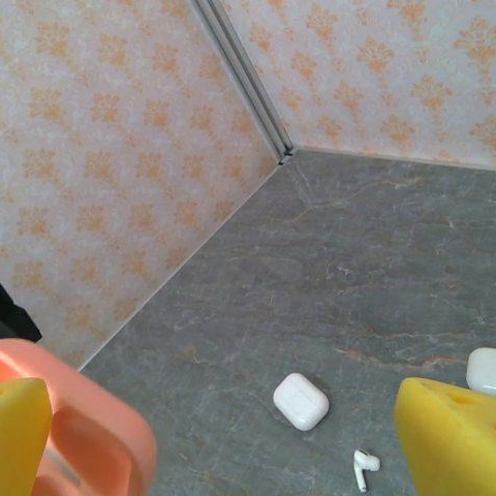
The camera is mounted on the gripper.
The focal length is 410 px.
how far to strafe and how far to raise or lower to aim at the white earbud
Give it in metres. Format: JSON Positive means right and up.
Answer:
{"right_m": 0.128, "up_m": -0.258}
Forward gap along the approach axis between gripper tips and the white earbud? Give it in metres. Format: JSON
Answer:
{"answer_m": 0.167}
